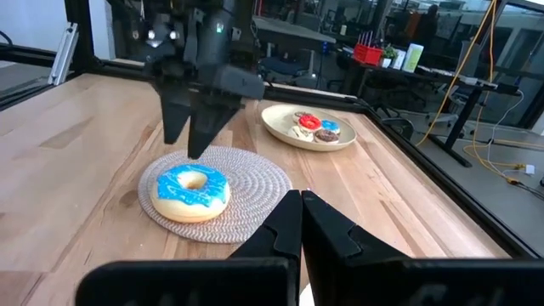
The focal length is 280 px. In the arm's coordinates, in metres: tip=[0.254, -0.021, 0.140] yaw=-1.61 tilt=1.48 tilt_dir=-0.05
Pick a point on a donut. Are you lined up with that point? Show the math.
Donut: pixel (191, 191)
Going straight down, the gripper lands: below the image
Offset right in the image ≈ -0.082 m
Offset up in the image ≈ 0.157 m
Image right, in the arm's axes = (cos(yaw), sin(yaw)) = (cos(-1.61), sin(-1.61)) = (-0.039, -0.999)
Image up, in the arm's axes = (-sin(yaw), cos(yaw)) = (0.999, -0.039)
Move = offset right × image right + offset up × image up = -0.082 × (-0.039, -0.999) + 0.157 × (0.999, -0.039) = (0.160, 0.076) m
Target = tip + move = (0.254, -0.021) + (0.160, 0.076) = (0.414, 0.055) m
Distance to move = √(0.160² + 0.076²) = 0.177 m
Lined up (within 0.02 m)? 0.177 ≥ 0.02, so no
